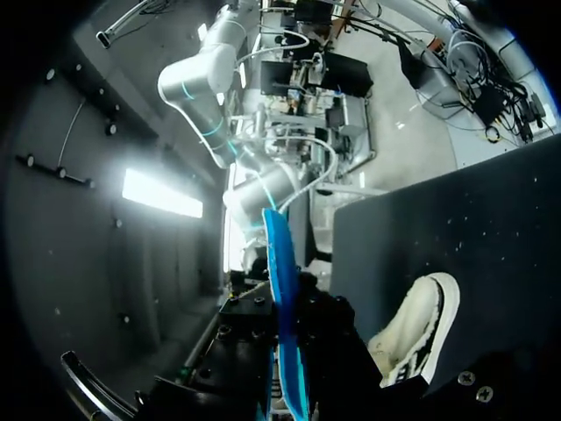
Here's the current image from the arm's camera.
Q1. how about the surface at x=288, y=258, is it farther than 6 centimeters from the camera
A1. Yes.

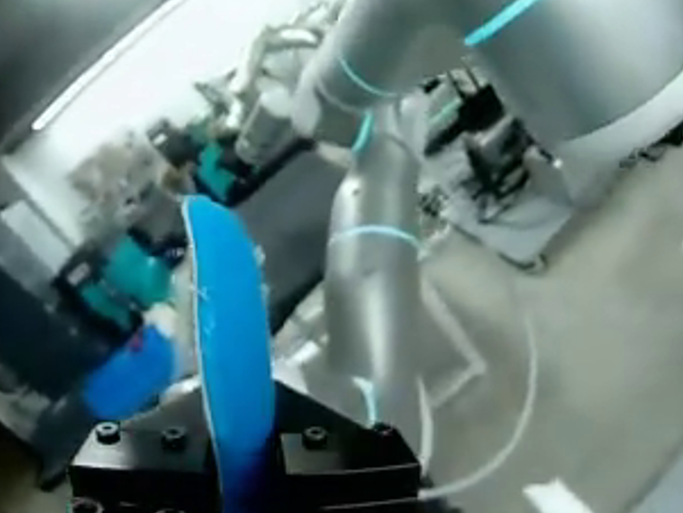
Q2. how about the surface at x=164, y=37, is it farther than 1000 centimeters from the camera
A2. No.

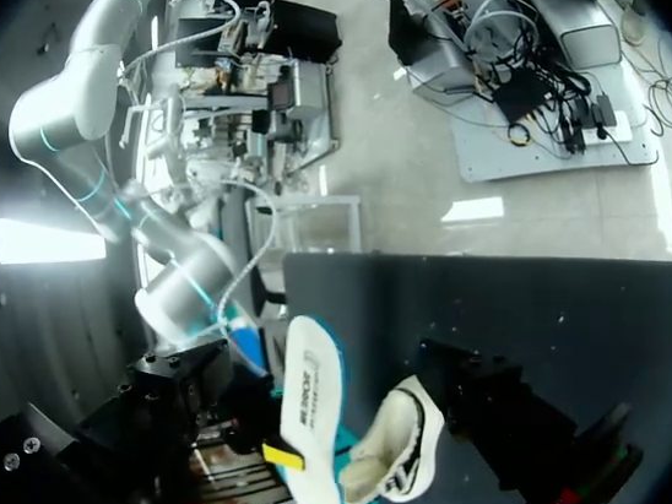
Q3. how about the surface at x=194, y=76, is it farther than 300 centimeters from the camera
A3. Yes.

